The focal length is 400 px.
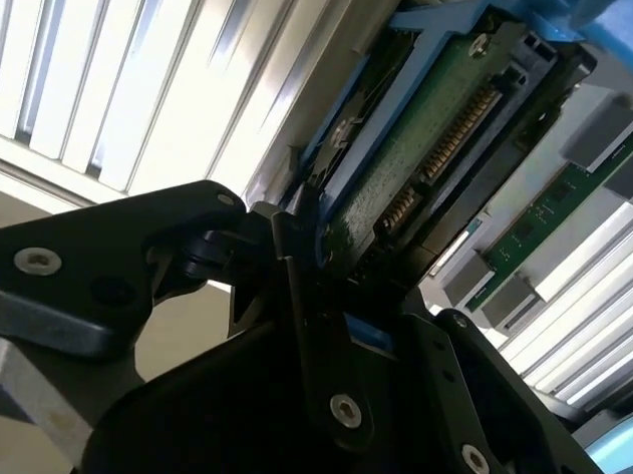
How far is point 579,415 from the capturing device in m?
0.354

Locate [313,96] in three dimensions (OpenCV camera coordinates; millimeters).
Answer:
(-2, -75, 212)

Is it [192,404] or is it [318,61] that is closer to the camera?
[192,404]

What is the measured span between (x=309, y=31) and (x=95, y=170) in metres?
0.150

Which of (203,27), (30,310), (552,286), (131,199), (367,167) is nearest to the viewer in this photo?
(30,310)

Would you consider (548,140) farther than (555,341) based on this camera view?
No

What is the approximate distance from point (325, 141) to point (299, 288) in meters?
0.109

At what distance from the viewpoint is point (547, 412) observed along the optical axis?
0.093 m

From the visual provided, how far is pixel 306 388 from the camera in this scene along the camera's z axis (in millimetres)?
67

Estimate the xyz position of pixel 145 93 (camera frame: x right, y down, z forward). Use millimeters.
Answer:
(-93, -78, 216)

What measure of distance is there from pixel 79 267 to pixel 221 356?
3.0 cm

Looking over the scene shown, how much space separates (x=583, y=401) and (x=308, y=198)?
0.347 metres

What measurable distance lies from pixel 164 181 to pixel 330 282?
17.8cm

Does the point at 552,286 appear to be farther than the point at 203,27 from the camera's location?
Yes

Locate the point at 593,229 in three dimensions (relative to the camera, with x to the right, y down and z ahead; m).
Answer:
(0.177, -0.004, 0.252)

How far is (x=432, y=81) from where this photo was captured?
0.110 metres

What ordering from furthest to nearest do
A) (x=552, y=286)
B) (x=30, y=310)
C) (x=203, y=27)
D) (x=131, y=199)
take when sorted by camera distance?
(x=552, y=286) → (x=203, y=27) → (x=131, y=199) → (x=30, y=310)

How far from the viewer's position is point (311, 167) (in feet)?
0.619

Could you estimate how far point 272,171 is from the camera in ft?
0.756

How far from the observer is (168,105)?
0.718ft

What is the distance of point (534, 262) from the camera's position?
0.262 m

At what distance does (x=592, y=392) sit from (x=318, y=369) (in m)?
0.374

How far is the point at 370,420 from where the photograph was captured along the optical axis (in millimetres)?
67
